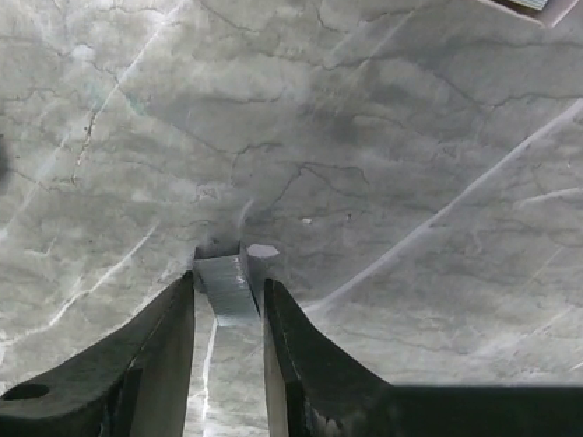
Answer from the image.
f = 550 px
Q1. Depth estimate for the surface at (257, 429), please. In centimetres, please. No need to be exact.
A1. 20 cm.

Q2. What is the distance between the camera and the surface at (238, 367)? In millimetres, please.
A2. 176 mm.

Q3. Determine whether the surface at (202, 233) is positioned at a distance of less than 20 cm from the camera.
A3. Yes.

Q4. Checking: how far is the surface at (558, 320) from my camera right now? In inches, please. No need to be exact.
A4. 6 in.

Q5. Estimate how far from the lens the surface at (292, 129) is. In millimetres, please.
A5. 123 mm.

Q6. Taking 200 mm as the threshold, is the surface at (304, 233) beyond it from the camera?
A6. No.

